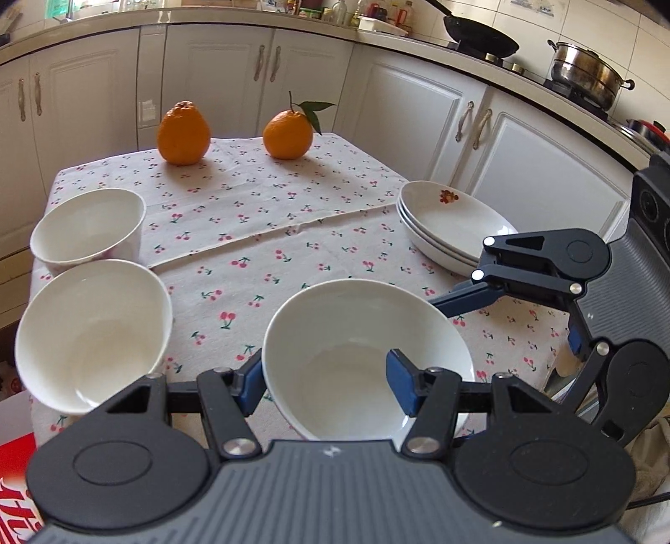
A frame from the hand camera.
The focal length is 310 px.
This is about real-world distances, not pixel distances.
Query: How far is it from the point at (371, 249) over to the point at (335, 402)?
Result: 20.8 cm
Query: In three-dimensional space, how far apart are the point at (153, 395) and the point at (124, 285)?
Result: 13.2 cm
Query: In terms of distance from the camera, does the point at (428, 450) exceed the point at (335, 402)? Write 1 for yes and 0 for no.
Result: 0
Query: Find the real distance, not the image one, between the point at (101, 295) and the point at (349, 175).
Result: 39.8 cm
Query: distance from camera to the point at (153, 395)?
Result: 7.9 cm
Query: Please report the distance between the lens and the point at (101, 295).
Result: 17.1 cm
Query: Ranking the point at (124, 285) and the point at (371, 249) by distance from the camera, which comes out farther?
Result: the point at (371, 249)
Query: From the camera, how far is the point at (349, 175)?
Result: 47.6 cm
